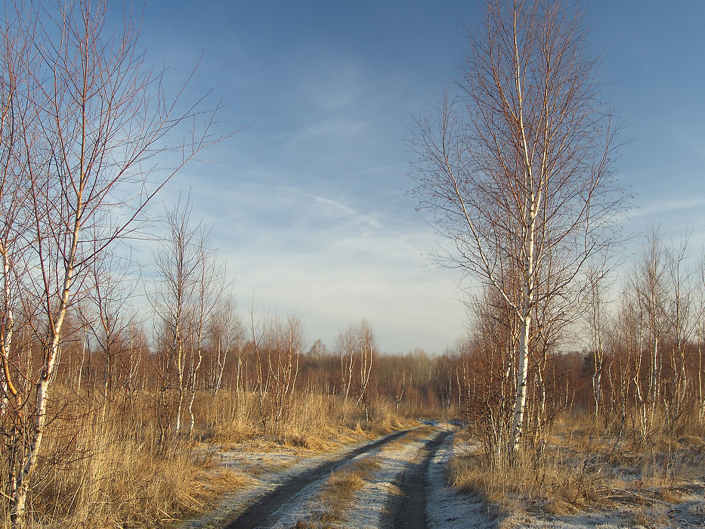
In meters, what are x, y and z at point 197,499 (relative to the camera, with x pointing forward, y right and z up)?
(7.70, -2.54, -3.88)

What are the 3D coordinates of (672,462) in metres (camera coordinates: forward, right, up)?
(9.06, 6.58, -4.06)

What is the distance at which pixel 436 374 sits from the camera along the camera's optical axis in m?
70.0

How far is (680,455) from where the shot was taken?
934 cm

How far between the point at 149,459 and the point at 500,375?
6.98 m

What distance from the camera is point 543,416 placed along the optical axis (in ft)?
30.2

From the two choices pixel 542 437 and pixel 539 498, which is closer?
pixel 539 498

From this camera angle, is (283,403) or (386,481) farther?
(283,403)

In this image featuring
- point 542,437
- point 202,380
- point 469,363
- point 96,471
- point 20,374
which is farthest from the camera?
point 202,380

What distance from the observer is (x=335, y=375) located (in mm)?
49885

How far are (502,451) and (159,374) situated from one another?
8.33 m

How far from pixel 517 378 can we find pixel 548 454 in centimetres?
160

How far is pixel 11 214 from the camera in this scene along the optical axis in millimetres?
4952

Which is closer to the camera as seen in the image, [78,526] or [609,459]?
[78,526]

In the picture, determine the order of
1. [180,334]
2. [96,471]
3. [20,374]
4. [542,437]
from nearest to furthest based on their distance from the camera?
1. [20,374]
2. [96,471]
3. [542,437]
4. [180,334]

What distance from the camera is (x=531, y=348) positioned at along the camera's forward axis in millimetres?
8532

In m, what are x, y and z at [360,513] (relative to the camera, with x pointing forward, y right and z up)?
(7.21, 0.14, -3.92)

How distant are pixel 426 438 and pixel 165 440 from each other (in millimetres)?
18068

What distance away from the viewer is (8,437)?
4.78m

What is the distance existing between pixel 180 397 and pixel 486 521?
7.95 metres

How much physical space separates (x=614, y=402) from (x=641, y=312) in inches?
391

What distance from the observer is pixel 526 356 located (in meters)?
7.95

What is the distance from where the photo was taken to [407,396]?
5110cm
